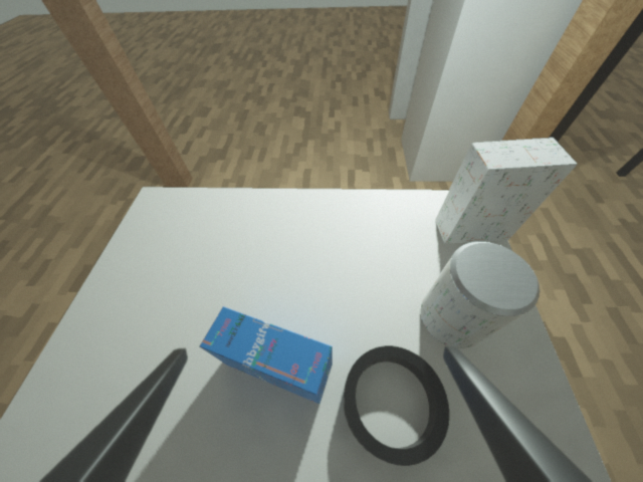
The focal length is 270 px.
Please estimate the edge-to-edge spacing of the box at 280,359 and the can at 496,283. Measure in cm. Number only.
11.7
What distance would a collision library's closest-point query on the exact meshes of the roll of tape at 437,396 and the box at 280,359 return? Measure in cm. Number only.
1.8
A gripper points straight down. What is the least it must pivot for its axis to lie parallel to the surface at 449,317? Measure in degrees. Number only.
0
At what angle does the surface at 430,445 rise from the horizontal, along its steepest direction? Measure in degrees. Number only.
1
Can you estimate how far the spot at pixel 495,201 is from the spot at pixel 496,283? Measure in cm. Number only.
13.3
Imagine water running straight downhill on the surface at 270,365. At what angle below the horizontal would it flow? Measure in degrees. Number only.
0
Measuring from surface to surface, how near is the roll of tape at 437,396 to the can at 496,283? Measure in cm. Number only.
3.6
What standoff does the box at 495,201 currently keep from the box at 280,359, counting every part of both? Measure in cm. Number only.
22.9
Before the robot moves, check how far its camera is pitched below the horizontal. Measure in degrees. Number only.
55
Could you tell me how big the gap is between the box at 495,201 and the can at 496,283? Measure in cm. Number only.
7.2
